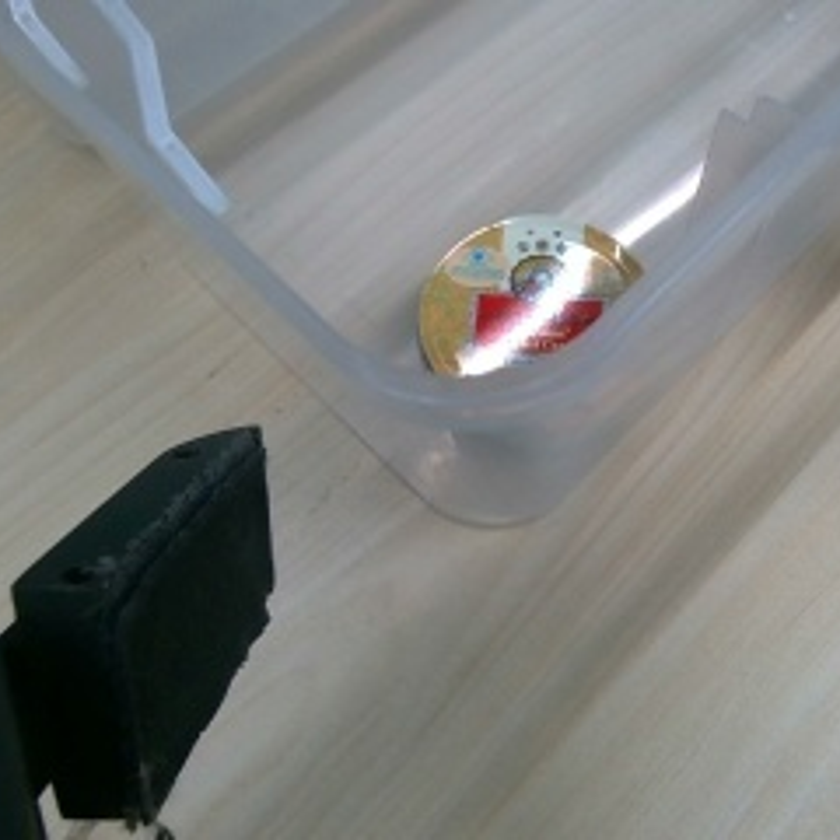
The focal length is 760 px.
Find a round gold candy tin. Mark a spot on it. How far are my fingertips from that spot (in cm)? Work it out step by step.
Where the fingertips would meet: at (569, 470), depth ≈ 11.4 cm
Round gold candy tin: at (523, 288), depth ≈ 22.3 cm
Ahead = object depth - fingertip depth = 22.3 - 11.4 = 10.9 cm
Right of the fingertips ≈ -0.4 cm
Down from the fingertips ≈ -4.6 cm
Distance = sqrt(ahead^2 + right^2 + down^2) = sqrt(10.9^2 + (-0.4)^2 + (-4.6)^2) = 11.8 cm
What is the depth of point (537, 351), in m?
0.216
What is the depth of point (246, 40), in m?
0.302
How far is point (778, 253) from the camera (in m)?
0.257
